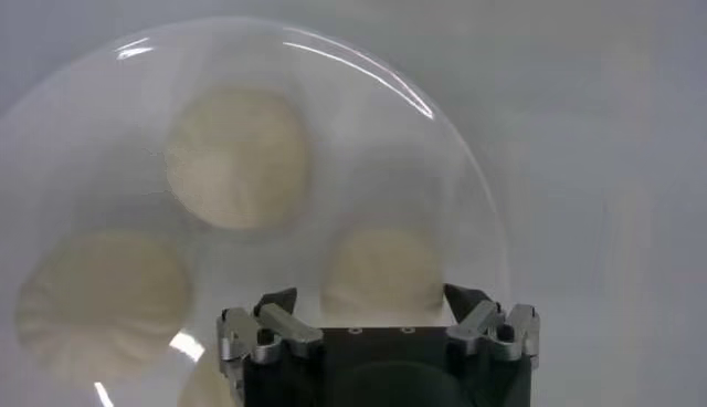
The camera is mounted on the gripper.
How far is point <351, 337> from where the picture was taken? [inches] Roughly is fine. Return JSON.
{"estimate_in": 6}

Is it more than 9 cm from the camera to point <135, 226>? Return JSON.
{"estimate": true}

